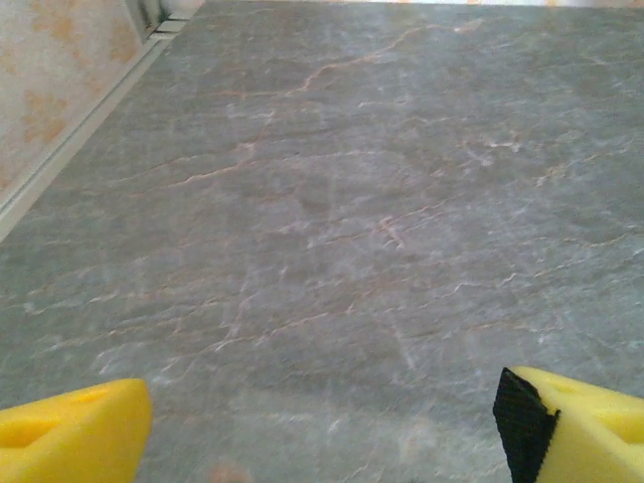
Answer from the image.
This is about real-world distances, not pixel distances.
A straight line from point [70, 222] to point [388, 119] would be 216 mm long.
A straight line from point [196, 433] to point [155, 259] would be 96 mm long.
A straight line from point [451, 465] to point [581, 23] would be 390 mm long.
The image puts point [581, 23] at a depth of 348 mm.
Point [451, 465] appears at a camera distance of 145 mm.
